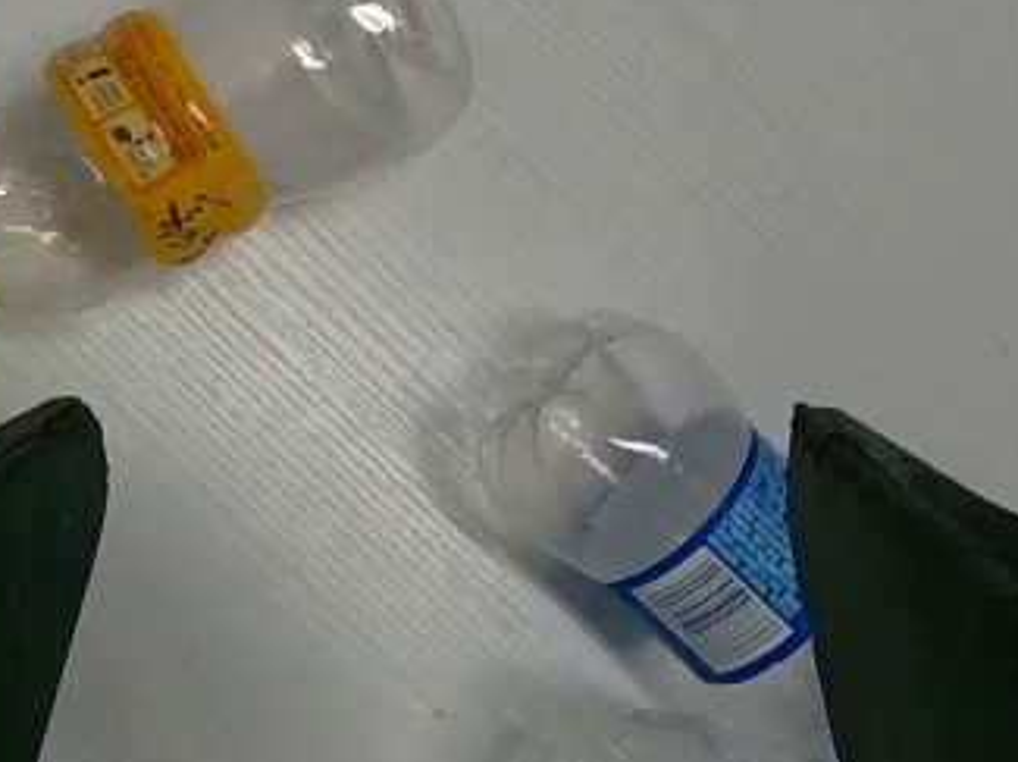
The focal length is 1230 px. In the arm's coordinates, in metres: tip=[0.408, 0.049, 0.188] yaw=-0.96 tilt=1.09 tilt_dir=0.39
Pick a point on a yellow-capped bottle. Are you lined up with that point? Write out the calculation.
Yellow-capped bottle: pixel (180, 142)
Going straight down, the gripper lands at: (200, 462)
Gap right in the picture ~ -0.017 m
Gap up in the picture ~ 0.065 m
Picture right, in the arm's axes = (cos(yaw), sin(yaw)) = (cos(-0.96), sin(-0.96)) = (0.574, -0.819)
Picture up, in the arm's axes = (-sin(yaw), cos(yaw)) = (0.819, 0.574)
Move = gap right * picture right + gap up * picture up = -0.017 * (0.574, -0.819) + 0.065 * (0.819, 0.574) = (0.043, 0.051) m
Goal = tip + move = (0.408, 0.049) + (0.043, 0.051) = (0.451, 0.100) m
Length of the move = sqrt(0.043**2 + 0.051**2) = 0.067 m
Lined up (within 0.02 m)? 0.067 >= 0.02, so no
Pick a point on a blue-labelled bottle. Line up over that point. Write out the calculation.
Blue-labelled bottle: pixel (649, 503)
Going straight down, the gripper lands at: (200, 462)
Gap right in the picture ~ 0.096 m
Gap up in the picture ~ -0.010 m
Picture right, in the arm's axes = (cos(yaw), sin(yaw)) = (cos(-0.96), sin(-0.96)) = (0.574, -0.819)
Picture up, in the arm's axes = (-sin(yaw), cos(yaw)) = (0.819, 0.574)
Move = gap right * picture right + gap up * picture up = 0.096 * (0.574, -0.819) + (-0.010) * (0.819, 0.574) = (0.047, -0.084) m
Goal = tip + move = (0.408, 0.049) + (0.047, -0.084) = (0.455, -0.035) m
Length of the move = sqrt(0.047**2 + (-0.084)**2) = 0.096 m
Lined up already (within 0.02 m)? 0.096 >= 0.02, so no
